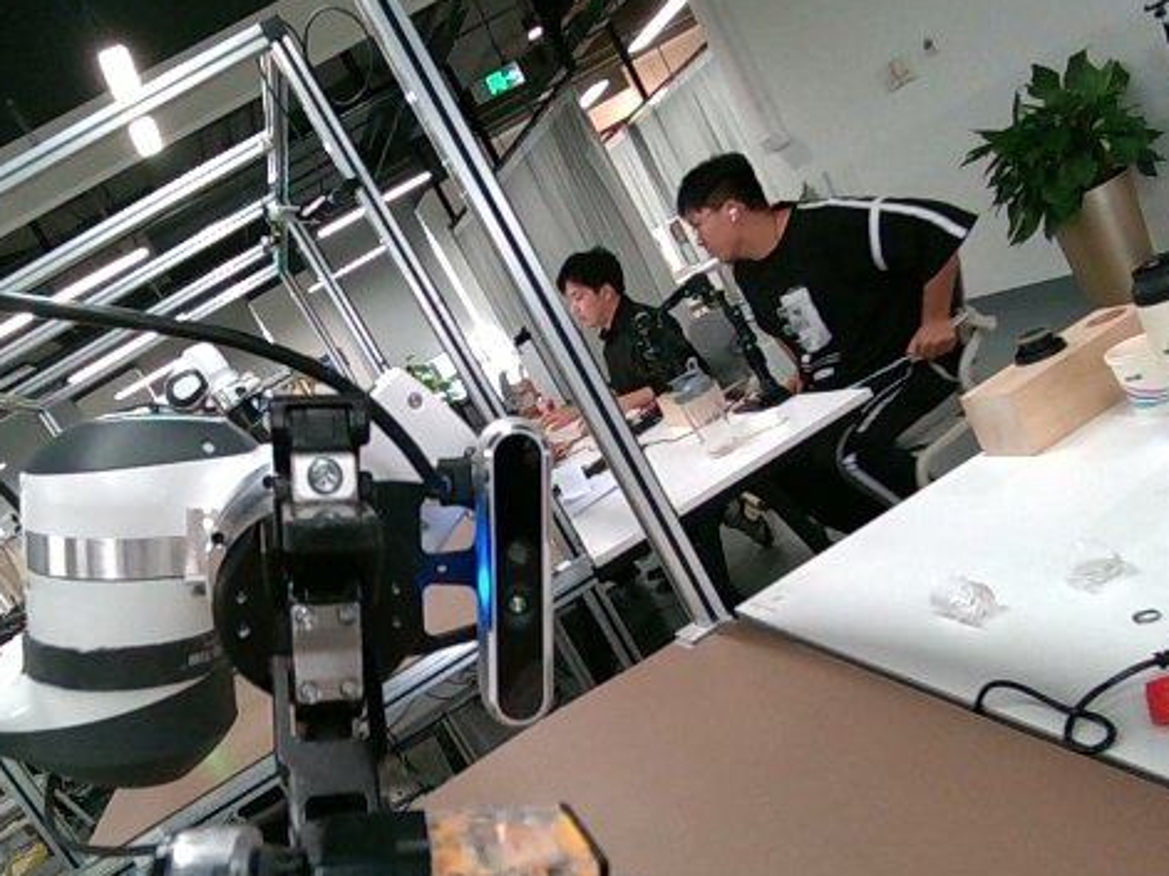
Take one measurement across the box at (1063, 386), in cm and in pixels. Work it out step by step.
True span ≈ 9.7 cm
Endpoints: (1047, 361), (1086, 422)
Apparent span = √((1086 − 1047)² + (422 − 361)²) = 72 px
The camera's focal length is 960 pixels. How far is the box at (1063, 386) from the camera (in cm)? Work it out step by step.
Distance from the camera = focal length × true span ÷ apparent span = 960 × 9.7 ÷ 72 = 129.3 cm
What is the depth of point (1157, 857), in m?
0.61
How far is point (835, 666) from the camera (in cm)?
104.9
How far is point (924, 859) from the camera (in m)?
0.71
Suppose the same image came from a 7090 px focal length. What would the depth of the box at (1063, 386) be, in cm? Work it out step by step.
Distance from the camera = focal length × true span ÷ apparent span = 7090 × 9.7 ÷ 72 = 955.2 cm
